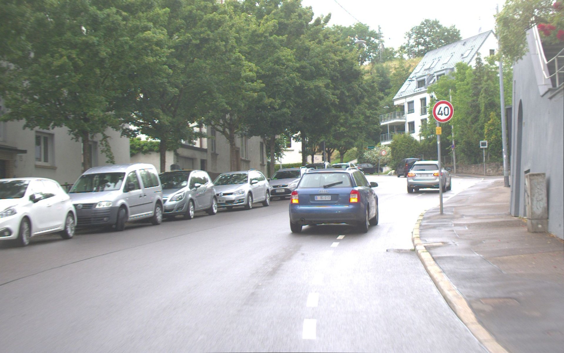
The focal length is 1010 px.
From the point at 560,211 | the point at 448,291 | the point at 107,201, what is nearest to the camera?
the point at 448,291

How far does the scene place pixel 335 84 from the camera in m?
57.4

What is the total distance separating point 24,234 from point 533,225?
1075cm

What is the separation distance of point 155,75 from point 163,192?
6727mm

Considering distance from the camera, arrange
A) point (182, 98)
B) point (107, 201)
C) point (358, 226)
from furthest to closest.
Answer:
point (182, 98)
point (107, 201)
point (358, 226)

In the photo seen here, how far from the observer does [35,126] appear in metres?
34.9

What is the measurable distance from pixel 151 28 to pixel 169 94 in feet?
23.9

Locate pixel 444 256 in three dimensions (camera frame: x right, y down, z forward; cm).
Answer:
(252, 128, 1550)

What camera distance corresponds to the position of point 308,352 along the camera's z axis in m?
8.29

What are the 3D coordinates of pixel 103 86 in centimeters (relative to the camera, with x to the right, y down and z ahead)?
(-537, -262, 3067)

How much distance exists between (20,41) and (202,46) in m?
12.8

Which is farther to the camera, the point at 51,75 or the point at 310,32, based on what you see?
the point at 310,32

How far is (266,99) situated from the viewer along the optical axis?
149 ft

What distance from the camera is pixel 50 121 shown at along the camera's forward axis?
29522mm

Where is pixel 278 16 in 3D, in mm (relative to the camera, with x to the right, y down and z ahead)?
(-85, -7185, 46524)

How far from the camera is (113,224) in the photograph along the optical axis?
2643cm

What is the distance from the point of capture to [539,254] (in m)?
15.2

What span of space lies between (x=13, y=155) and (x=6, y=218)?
13242mm

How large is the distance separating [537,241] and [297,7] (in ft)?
122

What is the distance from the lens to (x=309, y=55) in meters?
52.7

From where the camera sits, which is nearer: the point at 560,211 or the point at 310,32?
the point at 560,211

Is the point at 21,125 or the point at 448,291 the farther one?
the point at 21,125

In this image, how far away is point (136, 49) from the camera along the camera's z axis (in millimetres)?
29754
